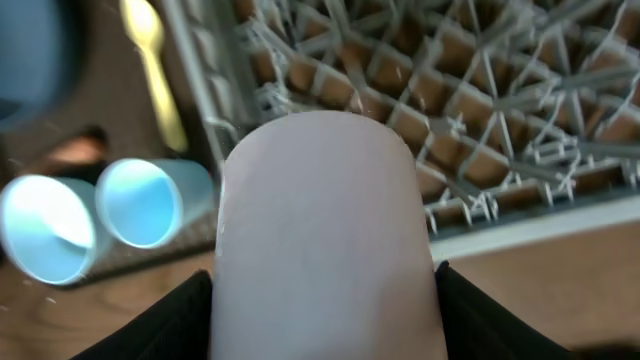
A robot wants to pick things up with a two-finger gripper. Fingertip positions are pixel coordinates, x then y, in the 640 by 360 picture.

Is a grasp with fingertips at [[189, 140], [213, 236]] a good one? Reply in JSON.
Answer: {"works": false, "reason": "slips"}

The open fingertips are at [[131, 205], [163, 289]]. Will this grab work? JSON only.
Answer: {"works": false, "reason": "finger_hits_object"}

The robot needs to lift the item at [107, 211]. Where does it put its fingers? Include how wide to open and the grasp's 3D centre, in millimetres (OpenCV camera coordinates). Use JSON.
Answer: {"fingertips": [[141, 151], [176, 242]], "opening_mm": 90, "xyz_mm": [-145, 18, 299]}

